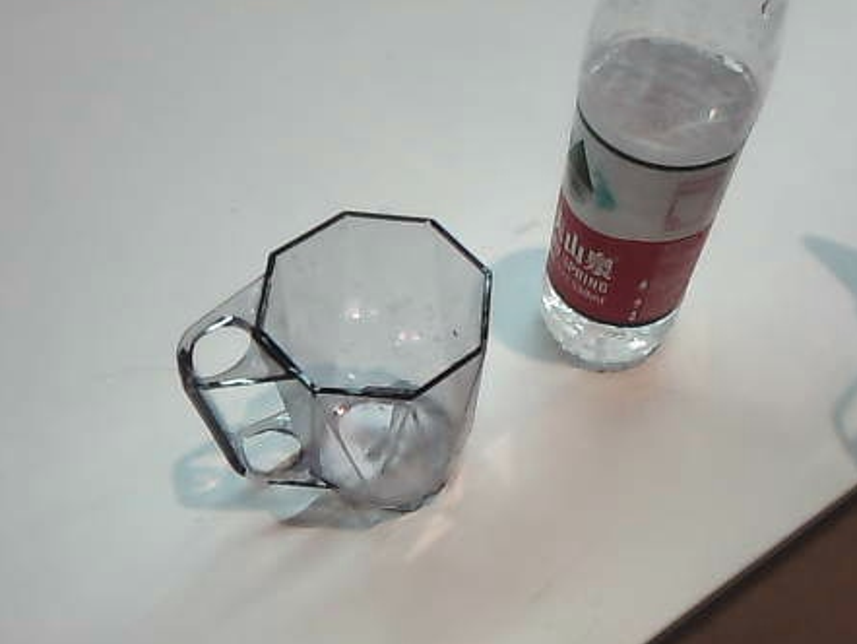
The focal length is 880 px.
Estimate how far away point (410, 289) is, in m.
0.335
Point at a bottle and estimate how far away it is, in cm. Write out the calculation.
Pixel: (681, 53)
Edge pixels: (570, 134), (731, 169)
Apparent size = √((731 − 570)² + (169 − 134)²) = 165 px
Physical size ≈ 5.8 cm
Distance from the camera = focal length × physical size / apparent size = 880 × 5.8 / 165 = 30.9 cm
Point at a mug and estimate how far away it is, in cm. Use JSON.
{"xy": [361, 324], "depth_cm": 35.2}
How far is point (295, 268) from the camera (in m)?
0.310
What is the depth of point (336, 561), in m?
0.358
